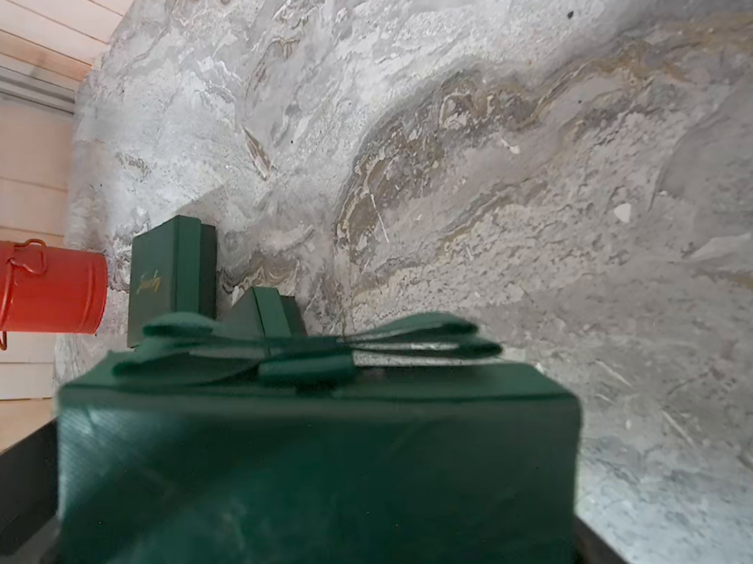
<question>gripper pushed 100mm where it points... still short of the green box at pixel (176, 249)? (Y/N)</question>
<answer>Y</answer>
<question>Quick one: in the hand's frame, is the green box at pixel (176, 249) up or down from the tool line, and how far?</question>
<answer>down by 62mm</answer>
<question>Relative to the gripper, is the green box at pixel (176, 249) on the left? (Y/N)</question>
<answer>Y</answer>
